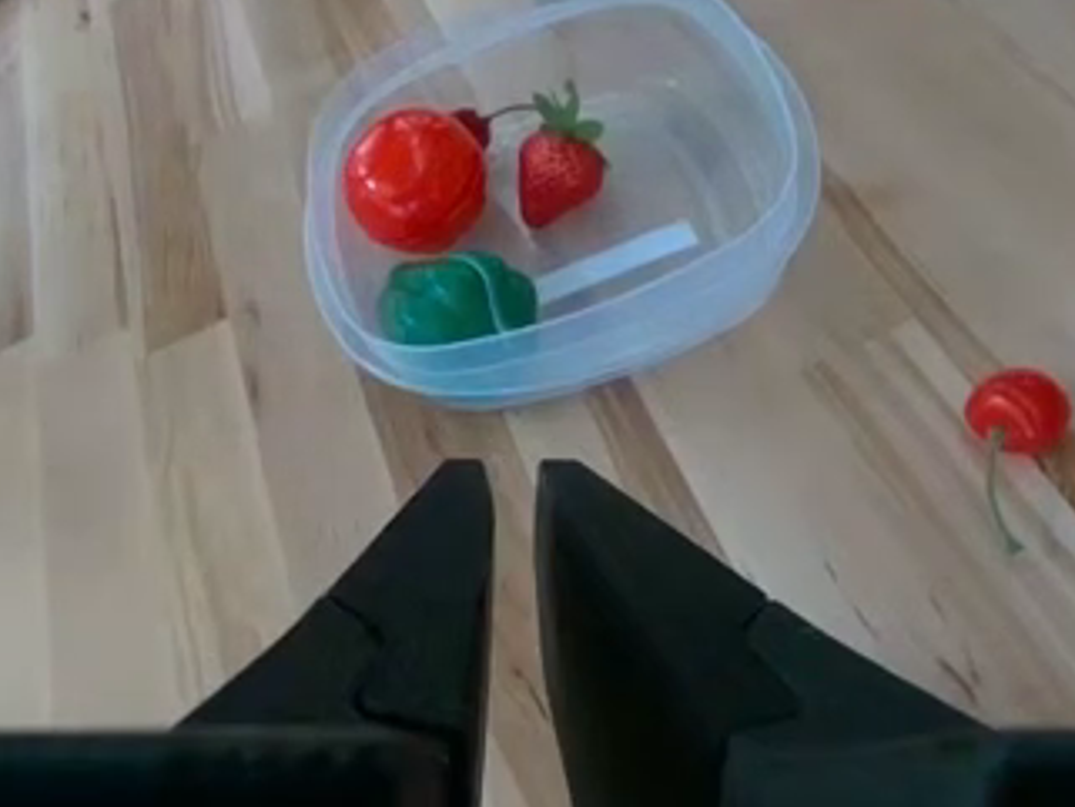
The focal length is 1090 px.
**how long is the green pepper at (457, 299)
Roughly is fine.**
close to 5 cm

